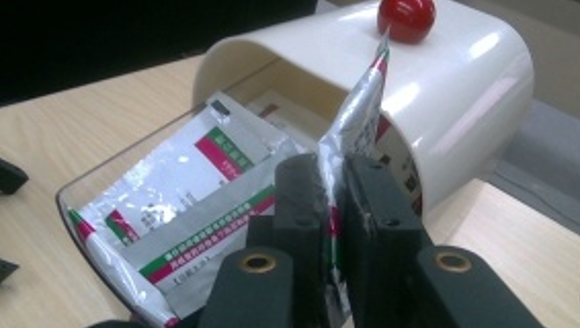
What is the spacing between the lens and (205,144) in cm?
20.2

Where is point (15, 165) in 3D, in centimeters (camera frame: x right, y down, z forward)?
(-24.7, 0.1, 39.7)

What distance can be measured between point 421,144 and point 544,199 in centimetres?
164.8

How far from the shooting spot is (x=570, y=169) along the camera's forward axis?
174.5 centimetres

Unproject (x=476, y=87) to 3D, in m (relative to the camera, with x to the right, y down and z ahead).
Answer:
(0.086, -0.035, 0.205)

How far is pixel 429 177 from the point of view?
0.16m

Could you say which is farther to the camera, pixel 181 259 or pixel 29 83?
pixel 29 83

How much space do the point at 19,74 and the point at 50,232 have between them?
2.013ft

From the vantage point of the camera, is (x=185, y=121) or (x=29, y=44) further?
(x=29, y=44)

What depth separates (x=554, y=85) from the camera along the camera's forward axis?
1.37m

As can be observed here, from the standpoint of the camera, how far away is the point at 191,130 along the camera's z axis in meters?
0.20

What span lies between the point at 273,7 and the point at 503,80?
1.11m

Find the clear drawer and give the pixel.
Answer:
(89, 212)

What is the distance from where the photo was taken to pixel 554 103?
138.9 cm

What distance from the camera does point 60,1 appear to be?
0.81 metres

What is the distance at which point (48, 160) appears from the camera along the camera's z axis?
0.41m

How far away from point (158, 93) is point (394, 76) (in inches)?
16.02

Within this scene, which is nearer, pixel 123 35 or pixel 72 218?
pixel 72 218

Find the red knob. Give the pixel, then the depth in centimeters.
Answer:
(406, 13), 19.7 centimeters
